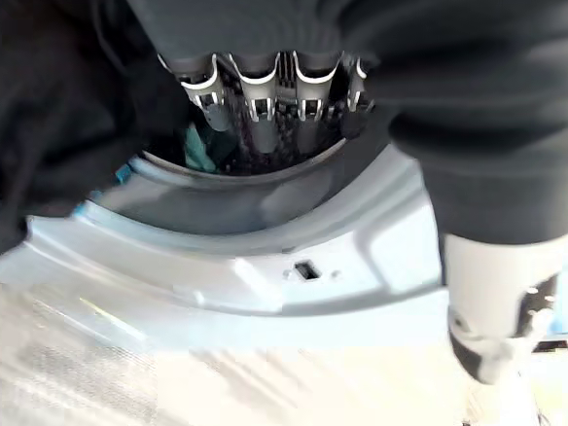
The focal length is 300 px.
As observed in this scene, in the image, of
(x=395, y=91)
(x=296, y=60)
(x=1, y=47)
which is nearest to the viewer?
(x=395, y=91)

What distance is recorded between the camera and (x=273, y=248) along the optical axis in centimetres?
20.0

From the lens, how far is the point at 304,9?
0.061m

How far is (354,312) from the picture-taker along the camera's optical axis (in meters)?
0.211

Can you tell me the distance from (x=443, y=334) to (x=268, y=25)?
0.208m

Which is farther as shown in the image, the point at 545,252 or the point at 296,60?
the point at 296,60

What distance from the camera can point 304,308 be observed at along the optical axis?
22.8 cm

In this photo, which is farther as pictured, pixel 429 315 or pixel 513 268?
pixel 429 315

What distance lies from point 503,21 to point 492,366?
0.271ft

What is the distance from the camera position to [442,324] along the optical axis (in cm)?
19.3

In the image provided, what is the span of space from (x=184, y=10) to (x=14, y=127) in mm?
154

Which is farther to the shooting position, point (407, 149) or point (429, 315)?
point (429, 315)

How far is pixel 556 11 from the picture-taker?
39mm

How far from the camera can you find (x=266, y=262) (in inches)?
8.22

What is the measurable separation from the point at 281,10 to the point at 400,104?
30mm

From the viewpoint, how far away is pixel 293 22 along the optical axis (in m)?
0.065

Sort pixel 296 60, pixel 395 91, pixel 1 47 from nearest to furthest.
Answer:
pixel 395 91, pixel 296 60, pixel 1 47

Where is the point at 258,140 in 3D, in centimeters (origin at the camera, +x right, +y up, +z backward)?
(-1.4, 3.9, -16.5)

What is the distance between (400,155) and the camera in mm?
144

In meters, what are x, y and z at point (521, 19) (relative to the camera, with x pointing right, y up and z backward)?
(0.032, 0.026, -0.041)

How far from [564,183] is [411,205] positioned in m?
0.102

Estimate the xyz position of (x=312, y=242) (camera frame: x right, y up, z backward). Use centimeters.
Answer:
(1.8, -1.9, -18.8)
